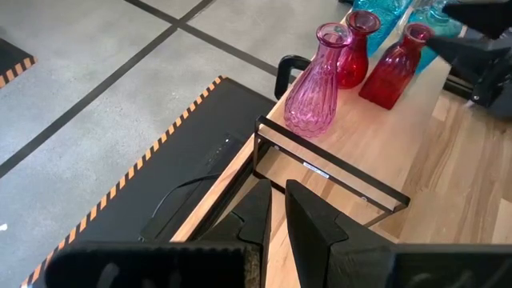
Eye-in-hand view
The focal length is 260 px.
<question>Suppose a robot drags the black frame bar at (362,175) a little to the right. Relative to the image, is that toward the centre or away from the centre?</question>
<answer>away from the centre</answer>
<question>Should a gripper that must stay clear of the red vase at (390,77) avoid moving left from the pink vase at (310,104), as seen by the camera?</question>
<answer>no</answer>
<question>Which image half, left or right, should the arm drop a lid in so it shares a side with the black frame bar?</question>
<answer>right</answer>
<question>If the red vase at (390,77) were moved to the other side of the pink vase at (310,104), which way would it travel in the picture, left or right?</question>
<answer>left</answer>
